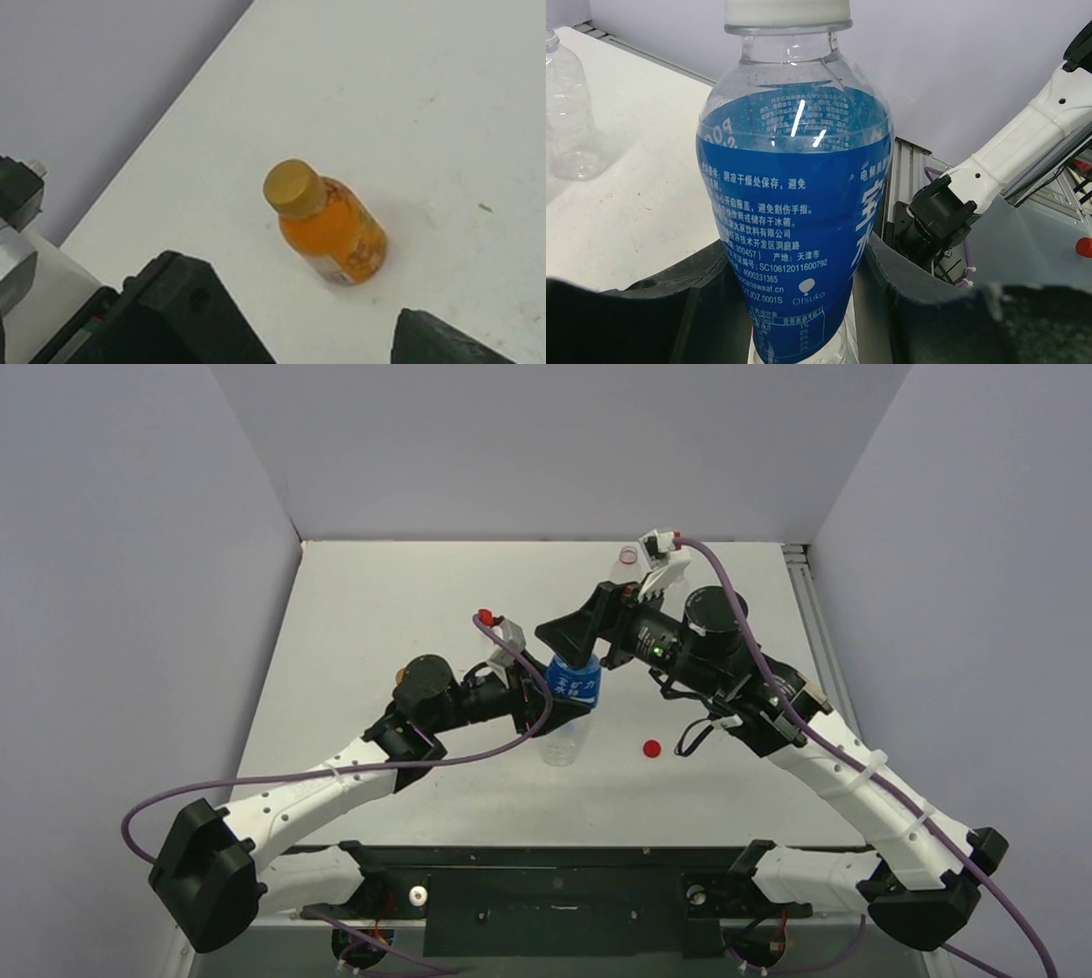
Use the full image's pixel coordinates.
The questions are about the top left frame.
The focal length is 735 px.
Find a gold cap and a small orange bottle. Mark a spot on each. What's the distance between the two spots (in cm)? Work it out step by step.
Gold cap: pixel (290, 184), depth ≈ 53.2 cm
Small orange bottle: pixel (331, 231), depth ≈ 54.6 cm
Gap in the image plane ≈ 4.7 cm
Depth gap = 54.6 − 53.2 = 1.4 cm
Straight-line distance = √(gap in the image plane² + depth gap²) = √(4.7² + 1.4²) = 4.9 cm
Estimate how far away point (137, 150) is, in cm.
83.6
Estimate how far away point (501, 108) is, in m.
0.603
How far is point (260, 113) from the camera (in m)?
0.757
